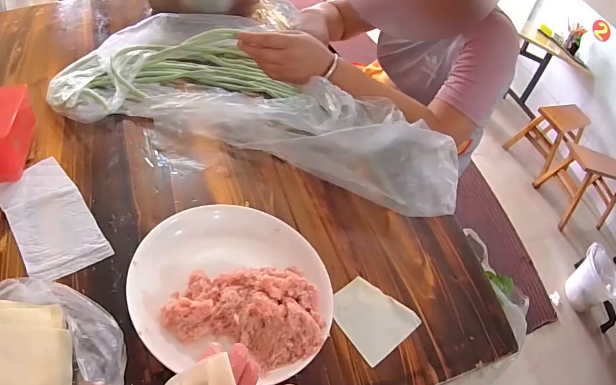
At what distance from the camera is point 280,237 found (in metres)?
0.438

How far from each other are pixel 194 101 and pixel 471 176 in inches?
74.81

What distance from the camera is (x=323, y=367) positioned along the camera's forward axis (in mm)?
375

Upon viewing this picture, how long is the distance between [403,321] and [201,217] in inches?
9.92

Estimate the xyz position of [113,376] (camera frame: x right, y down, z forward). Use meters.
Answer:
(-0.162, 0.155, 0.292)

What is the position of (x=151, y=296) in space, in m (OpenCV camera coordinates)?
(-0.146, 0.097, 0.355)

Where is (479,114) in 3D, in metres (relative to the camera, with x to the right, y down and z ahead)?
(0.313, -0.149, 0.680)

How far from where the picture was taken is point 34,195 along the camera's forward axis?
15.62 inches

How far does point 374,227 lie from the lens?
529 millimetres

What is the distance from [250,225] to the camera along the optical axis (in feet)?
1.442

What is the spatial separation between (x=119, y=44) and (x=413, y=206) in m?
0.520

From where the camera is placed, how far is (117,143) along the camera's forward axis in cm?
50.0

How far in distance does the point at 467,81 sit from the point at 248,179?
0.429m

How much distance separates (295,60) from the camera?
0.591 metres

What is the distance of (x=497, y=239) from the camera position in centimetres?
181.3

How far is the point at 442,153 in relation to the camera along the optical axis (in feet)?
1.836

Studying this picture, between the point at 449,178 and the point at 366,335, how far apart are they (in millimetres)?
262
